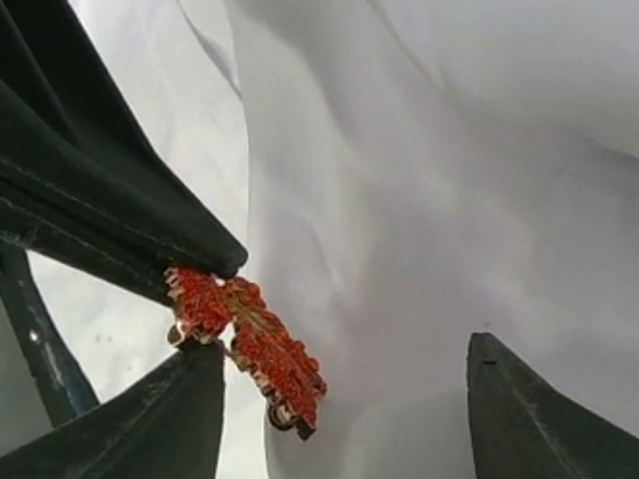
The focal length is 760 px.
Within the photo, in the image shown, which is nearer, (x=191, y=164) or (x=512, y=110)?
(x=512, y=110)

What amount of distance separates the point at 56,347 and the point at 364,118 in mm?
385

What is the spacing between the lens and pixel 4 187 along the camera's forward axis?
0.124 metres

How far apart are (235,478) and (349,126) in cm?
15.0

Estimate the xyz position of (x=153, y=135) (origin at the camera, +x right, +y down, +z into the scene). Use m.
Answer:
(-0.074, -0.046, 0.344)

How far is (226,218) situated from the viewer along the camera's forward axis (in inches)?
11.93

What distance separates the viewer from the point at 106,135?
0.152m

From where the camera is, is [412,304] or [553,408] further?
[412,304]

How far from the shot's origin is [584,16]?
0.148 metres

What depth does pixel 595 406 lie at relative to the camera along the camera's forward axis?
0.164m

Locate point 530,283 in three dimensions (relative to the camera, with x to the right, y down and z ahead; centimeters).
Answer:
(5.1, 1.1, 17.9)

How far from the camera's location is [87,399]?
49.4 cm

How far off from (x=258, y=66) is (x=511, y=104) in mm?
86

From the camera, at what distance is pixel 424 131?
19.7 centimetres

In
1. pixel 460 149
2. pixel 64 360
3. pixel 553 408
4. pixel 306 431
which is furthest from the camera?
pixel 64 360

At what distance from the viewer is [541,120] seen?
0.543 feet

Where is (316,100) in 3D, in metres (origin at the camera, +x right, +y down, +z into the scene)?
(-0.001, -0.039, 0.216)

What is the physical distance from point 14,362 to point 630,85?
1.915 ft

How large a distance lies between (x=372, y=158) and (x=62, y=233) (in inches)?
3.92

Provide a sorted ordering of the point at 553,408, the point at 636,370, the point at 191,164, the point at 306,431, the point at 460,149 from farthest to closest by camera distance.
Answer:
the point at 191,164
the point at 460,149
the point at 636,370
the point at 306,431
the point at 553,408

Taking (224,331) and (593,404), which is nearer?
(224,331)

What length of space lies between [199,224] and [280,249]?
0.082 metres

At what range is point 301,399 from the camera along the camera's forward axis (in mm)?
136
